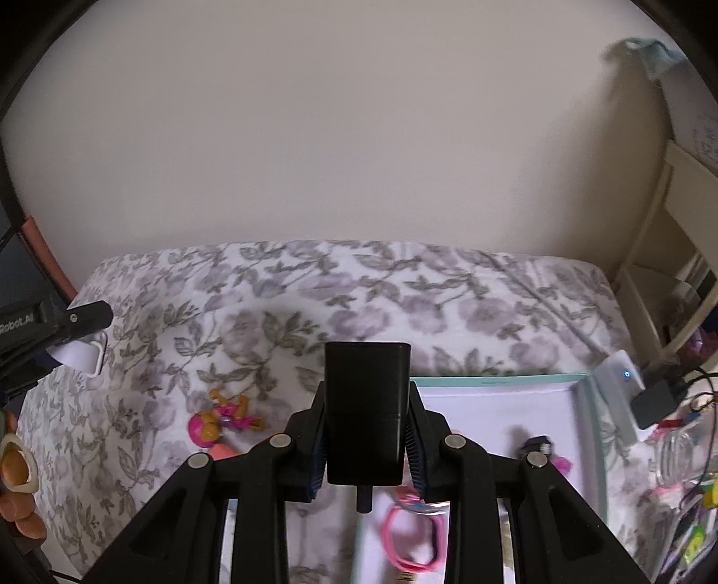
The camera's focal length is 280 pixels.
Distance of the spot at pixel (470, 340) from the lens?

Looking through the camera, the spot at pixel (470, 340) is about 0.295 meters away.

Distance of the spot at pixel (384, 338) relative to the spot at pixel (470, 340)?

Measured point to point, the spot at pixel (470, 340) and the spot at pixel (384, 338) are 0.097 meters apart.

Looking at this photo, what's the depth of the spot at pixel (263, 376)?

The z-distance from the camera to the spot at pixel (263, 376) is 0.291 meters.

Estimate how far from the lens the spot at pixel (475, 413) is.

The spot at pixel (475, 413) lies at roughly 0.240 meters from the camera.

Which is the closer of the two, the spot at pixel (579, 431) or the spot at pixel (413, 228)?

Of the spot at pixel (579, 431) and the spot at pixel (413, 228), nearest the camera position is the spot at pixel (579, 431).

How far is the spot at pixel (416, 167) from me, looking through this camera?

Relative to the camera, the spot at pixel (416, 167) sits at a depth of 0.336 meters.

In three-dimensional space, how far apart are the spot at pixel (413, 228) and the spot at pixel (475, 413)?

Between the spot at pixel (413, 228) and the spot at pixel (475, 413), the distance is 0.279 meters.

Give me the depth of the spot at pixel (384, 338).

The camera sees the spot at pixel (384, 338) at a depth of 0.307 meters.

